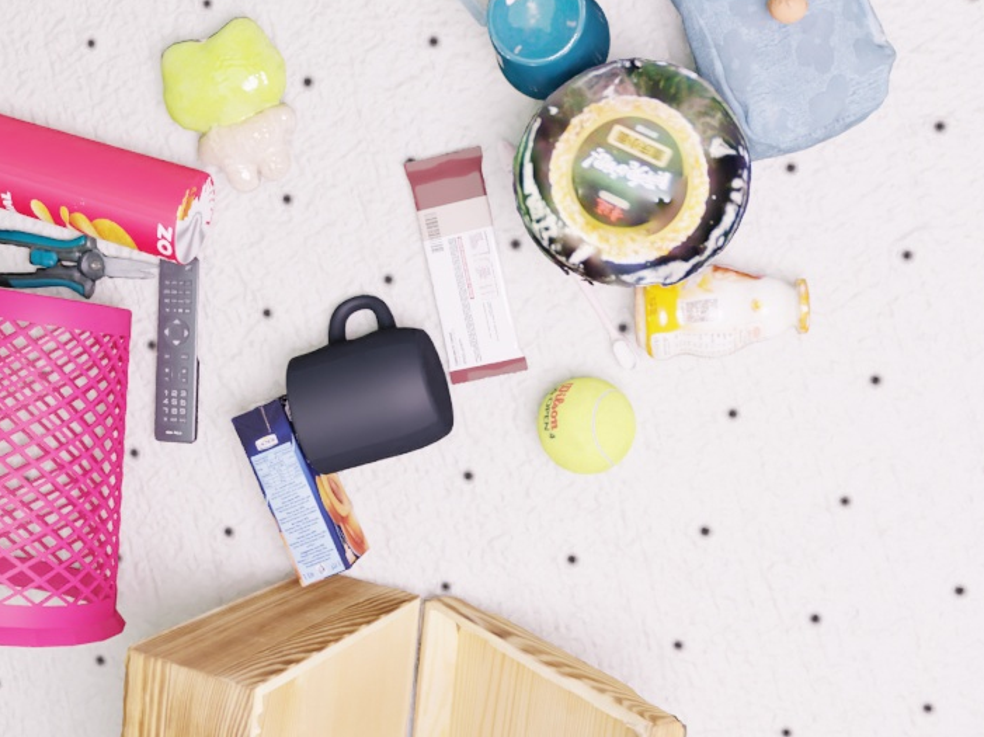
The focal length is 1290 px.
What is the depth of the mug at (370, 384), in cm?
88.6
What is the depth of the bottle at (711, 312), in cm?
83.2
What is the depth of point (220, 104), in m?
0.876
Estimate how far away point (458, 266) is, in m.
0.884
